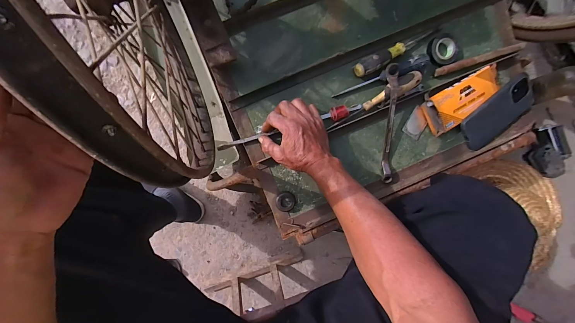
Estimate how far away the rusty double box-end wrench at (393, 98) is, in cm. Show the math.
Edges: (392, 63), (387, 183)
Physical span across the line of sight ≈ 23.0 cm
Span in pixels = √((392 - 387)² + (183 - 63)²) = 120 px
Focal length ≈ 250 px
Distance from the camera = focal length × physical span / span in pixels = 250 × 23.0 / 120 = 47.9 cm
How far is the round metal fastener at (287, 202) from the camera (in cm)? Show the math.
Edges: (285, 190), (285, 212)
Physical span across the line of sight ≈ 4.2 cm
Span in pixels = 212 - 190 = 22 px
Distance from the camera = focal length × physical span / span in pixels = 250 × 4.2 / 22 = 47.7 cm
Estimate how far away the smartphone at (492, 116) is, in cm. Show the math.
Edges: (465, 141), (531, 84)
Physical span across the line of sight ≈ 17.5 cm
Span in pixels = √((531 - 465)² + (141 - 84)²) = 87 px
Distance from the camera = focal length × physical span / span in pixels = 250 × 17.5 / 87 = 50.3 cm
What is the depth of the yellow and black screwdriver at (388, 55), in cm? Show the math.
Edges: (353, 71), (434, 31)
Physical span across the line of sight ≈ 17.0 cm
Span in pixels = √((434 - 353)² + (71 - 31)²) = 90 px
Distance from the camera = focal length × physical span / span in pixels = 250 × 17.0 / 90 = 47.2 cm
